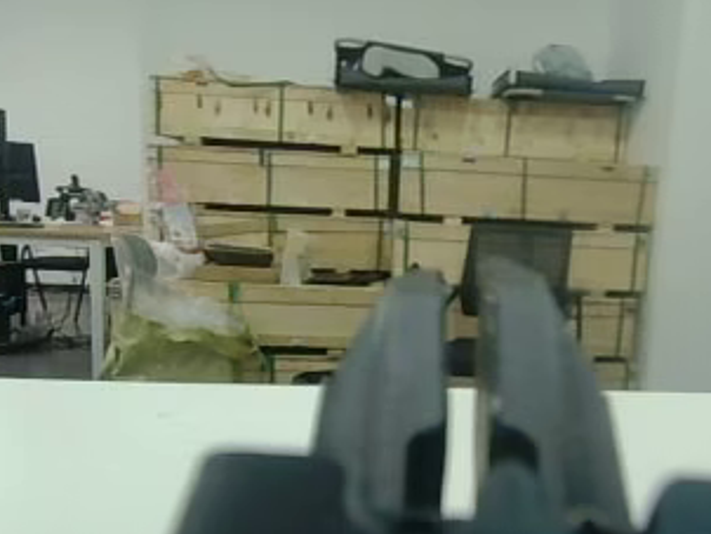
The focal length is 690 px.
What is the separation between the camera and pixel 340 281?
295.0 cm

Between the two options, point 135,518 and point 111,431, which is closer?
point 135,518

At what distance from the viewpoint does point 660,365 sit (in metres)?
2.55

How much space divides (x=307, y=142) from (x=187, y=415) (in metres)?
2.44

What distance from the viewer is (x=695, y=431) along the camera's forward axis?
55.9 cm

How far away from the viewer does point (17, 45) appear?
482.7cm

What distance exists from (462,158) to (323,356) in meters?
0.98

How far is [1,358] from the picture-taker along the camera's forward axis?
13.232 ft

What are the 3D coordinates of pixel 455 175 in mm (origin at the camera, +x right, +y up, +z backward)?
(408, 373, -2848)

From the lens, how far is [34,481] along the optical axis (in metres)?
0.46

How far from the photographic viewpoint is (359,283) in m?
2.94

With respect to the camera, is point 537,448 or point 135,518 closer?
point 537,448

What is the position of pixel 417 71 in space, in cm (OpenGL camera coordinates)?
(25.5, 77.8, -286.5)

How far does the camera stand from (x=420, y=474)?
73 mm

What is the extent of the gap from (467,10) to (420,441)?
3234 mm

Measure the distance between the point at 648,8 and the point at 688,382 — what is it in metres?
1.48

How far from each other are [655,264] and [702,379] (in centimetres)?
48.7

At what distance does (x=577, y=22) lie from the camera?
3040 millimetres

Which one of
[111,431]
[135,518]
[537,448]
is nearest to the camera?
[537,448]

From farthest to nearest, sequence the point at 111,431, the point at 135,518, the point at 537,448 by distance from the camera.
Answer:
the point at 111,431, the point at 135,518, the point at 537,448

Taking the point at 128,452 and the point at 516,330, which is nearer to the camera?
the point at 516,330

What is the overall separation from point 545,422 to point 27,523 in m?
0.40

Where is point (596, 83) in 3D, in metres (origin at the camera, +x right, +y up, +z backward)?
(0.943, 0.720, -2.699)
